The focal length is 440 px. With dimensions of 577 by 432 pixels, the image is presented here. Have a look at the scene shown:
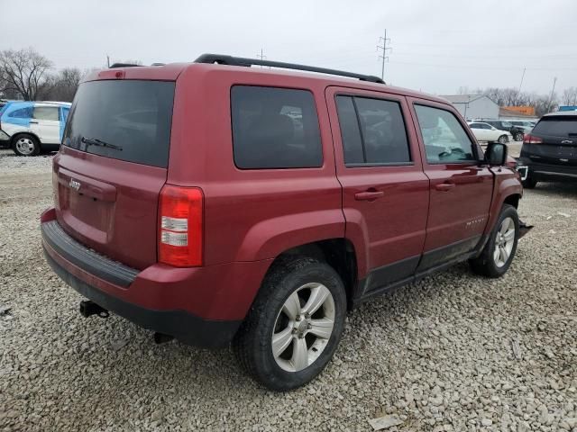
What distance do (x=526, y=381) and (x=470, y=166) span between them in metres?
1.80

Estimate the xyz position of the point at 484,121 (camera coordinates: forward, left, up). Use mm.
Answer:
(35750, -16084, 7802)

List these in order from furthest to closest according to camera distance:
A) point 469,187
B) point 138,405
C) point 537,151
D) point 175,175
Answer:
point 537,151
point 469,187
point 138,405
point 175,175

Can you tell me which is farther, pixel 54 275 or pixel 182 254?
pixel 54 275

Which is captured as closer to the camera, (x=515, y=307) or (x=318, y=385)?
(x=318, y=385)

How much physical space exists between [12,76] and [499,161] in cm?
8532

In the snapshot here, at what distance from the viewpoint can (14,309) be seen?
11.3 feet

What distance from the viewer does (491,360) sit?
9.85ft

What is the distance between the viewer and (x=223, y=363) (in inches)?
112

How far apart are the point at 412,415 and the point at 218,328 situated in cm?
122

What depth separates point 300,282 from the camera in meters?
2.46

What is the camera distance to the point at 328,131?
2.59 meters

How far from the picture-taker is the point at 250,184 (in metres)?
2.19

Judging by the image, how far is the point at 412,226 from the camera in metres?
3.17

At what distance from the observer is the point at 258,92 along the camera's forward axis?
2338 mm

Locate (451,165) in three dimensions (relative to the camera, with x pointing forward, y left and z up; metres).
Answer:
(3.55, -1.32, 0.41)

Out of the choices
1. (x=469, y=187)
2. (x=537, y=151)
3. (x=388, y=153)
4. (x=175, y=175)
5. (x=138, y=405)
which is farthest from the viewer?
(x=537, y=151)

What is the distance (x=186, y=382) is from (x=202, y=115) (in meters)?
1.62

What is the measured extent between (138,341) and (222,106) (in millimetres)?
1844

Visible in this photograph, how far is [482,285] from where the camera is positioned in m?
4.30

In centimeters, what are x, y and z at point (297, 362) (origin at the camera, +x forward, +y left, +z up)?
(259, -6, -87)

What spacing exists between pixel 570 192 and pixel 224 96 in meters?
10.3

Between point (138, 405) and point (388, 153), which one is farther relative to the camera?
point (388, 153)
